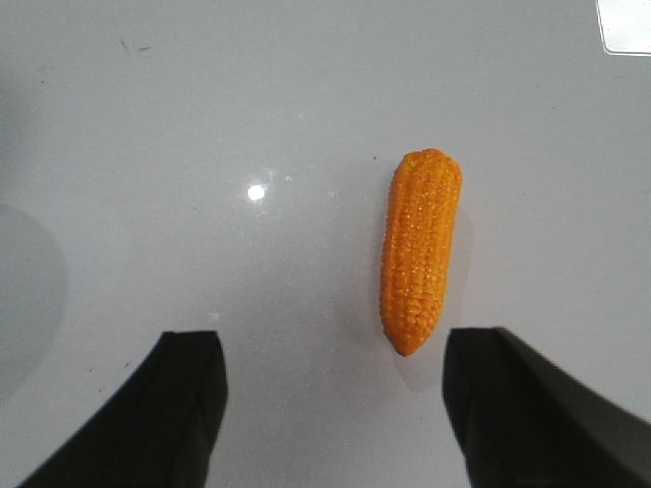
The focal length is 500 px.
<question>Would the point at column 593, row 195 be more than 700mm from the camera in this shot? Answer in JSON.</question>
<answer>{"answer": false}</answer>
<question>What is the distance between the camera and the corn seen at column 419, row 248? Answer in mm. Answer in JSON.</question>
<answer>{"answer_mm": 303}</answer>
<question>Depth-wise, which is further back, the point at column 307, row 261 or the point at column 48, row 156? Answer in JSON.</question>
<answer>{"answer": "point at column 48, row 156"}</answer>
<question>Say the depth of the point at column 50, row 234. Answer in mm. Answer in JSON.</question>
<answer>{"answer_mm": 371}</answer>
